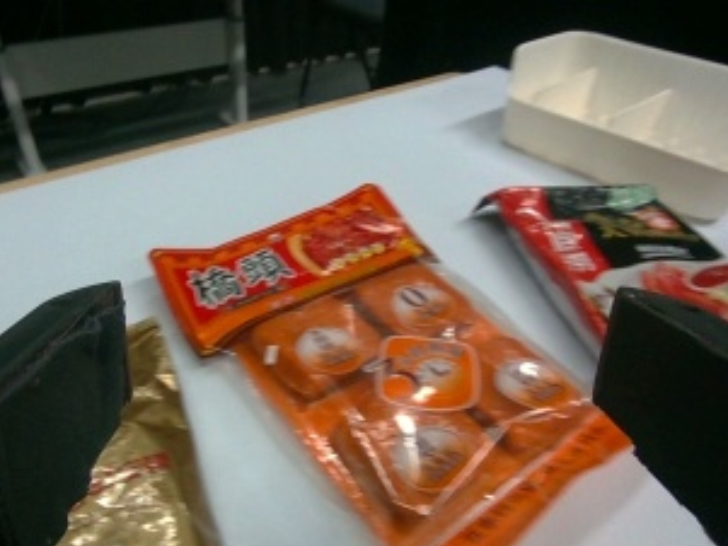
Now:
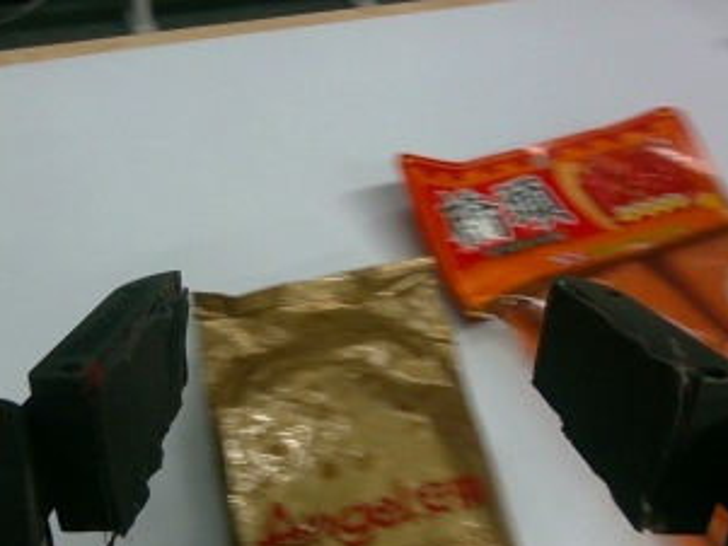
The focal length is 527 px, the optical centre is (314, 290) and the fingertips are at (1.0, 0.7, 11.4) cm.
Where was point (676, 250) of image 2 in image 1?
[364, 282]
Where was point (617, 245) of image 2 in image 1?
[322, 286]
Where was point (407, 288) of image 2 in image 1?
[145, 341]
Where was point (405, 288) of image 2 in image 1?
[143, 341]
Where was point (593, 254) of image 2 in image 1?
[301, 296]
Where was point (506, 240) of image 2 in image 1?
[239, 297]
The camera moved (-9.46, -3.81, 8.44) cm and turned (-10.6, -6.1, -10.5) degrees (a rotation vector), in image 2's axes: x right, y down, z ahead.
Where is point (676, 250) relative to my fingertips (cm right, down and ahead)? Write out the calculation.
Same point in image 1: (364, 282)
Lens distortion: small
With the camera's turn undone = (364, 282) rotated by (10.6, 6.1, 10.5) degrees = (433, 198)
Parallax in x = 433 − 676 = -243 px
Pixels from centre = 433 − 314 = 119 px
Depth = (focal length × move right − pixels from centre × move ahead) / parallax = (527 × (-9.46) − 119 × 8.44) / (-243) = (-4985.42 − 1004.36) / (-243) = -5989.78 / (-243) = 24.6 cm
Right of the camera = (x − centre x) × depth / focal length = (676 − 314) × 24.6 / 527 = 16.9 cm
Down from the camera = (y − centre y) × depth / focal length = (250 − 290) × 24.6 / 527 = -1.9 cm
Offset = (right, down, depth) − fingertips = (16.9, -1.9, 24.6) − (1.0, 0.7, 11.4) = (15.9, -2.6, 13.2) cm
Is that point where the fingertips would close? no
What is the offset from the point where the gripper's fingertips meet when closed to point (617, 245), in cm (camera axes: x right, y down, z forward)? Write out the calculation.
Same point in image 1: (322, 286)
Lens distortion: small
With the camera's turn undone = (322, 286) rotated by (10.6, 6.1, 10.5) degrees = (389, 194)
Parallax in x = 389 − 617 = -228 px
Pixels from centre = 389 − 314 = 75 px
Depth = (focal length × move right − pixels from centre × move ahead) / parallax = (527 × (-9.46) − 75 × 8.44) / (-228) = (-4985.42 − 633) / (-228) = -5618.42 / (-228) = 24.6 cm
Right of the camera ≈ 14.3 cm
Down from the camera ≈ -2.1 cm
Offset = (right, down, depth) − fingertips = (14.3, -2.1, 24.6) − (1.0, 0.7, 11.4) = (13.3, -2.8, 13.2) cm
Is that point where the fingertips would close? no
